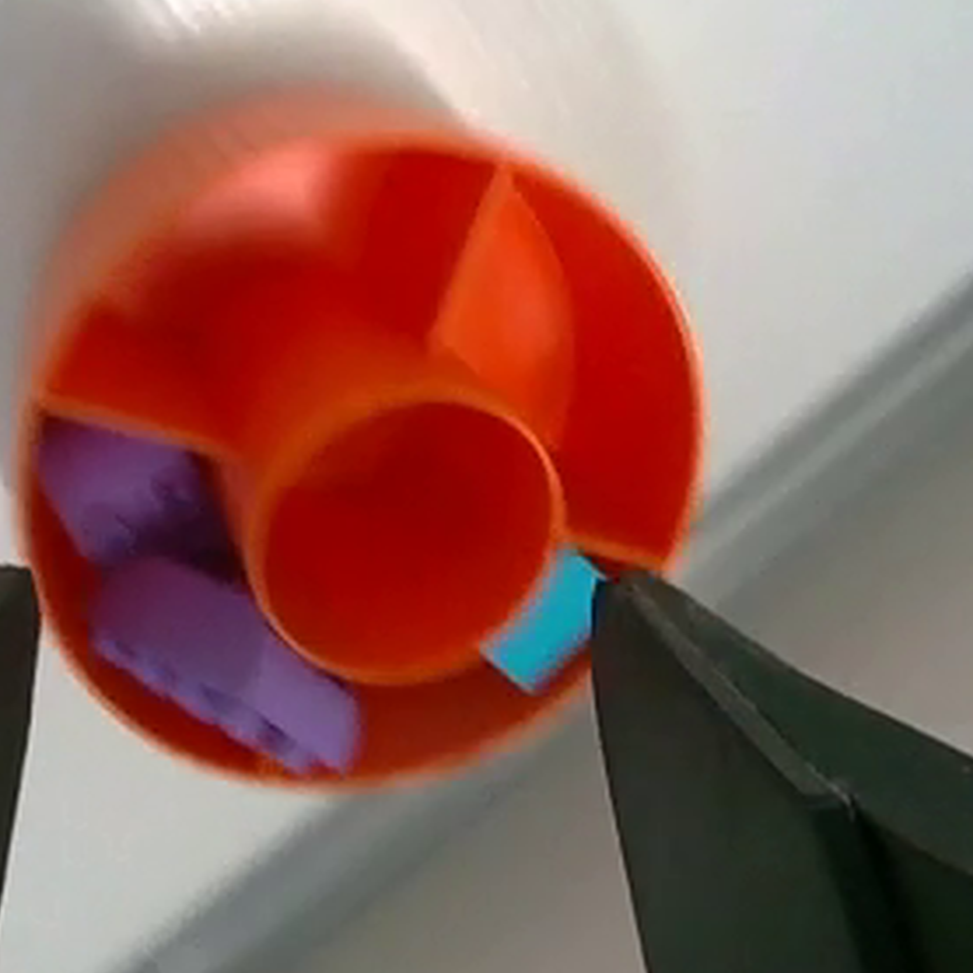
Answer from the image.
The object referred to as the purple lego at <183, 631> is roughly 6 centimeters long.
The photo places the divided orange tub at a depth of 28 centimeters.
